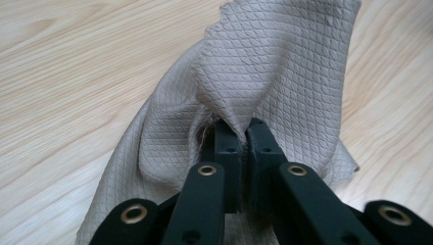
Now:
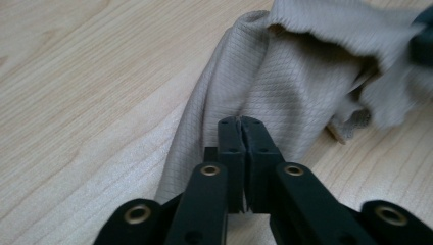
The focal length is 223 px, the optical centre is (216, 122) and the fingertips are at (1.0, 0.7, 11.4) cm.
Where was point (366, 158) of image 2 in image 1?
[391, 162]
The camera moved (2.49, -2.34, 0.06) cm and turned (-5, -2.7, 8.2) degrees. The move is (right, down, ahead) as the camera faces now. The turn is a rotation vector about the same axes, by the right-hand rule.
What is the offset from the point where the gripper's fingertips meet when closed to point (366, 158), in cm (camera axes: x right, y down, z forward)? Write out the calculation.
Match in image 1: (391, 162)
Lens distortion: small
Corrected for the turn = (391, 162) rotated by (5, 2.7, -8.2) degrees = (410, 117)
Disparity in x = 410 - 366 = 44 px
Pixels from centre = 410 - 216 = 194 px
Depth = (focal length * move right - pixels from centre * move ahead) / disparity = (223 * 2.49 - 194 * 0.06) / 44 = (555.27 - 11.64) / 44 = 543.63 / 44 = 12.4 cm
Right of the camera = (x - centre x) * depth / focal length = (366 - 216) * 12.4 / 223 = 8.3 cm
Down from the camera = (y - centre y) * depth / focal length = (158 - 122) * 12.4 / 223 = 2.0 cm
From the fingertips = (right, down, depth) - fingertips = (8.3, 2.0, 12.4) - (1.0, 0.7, 11.4) = (7.3, 1.3, 1.0) cm
Between the fingers? no
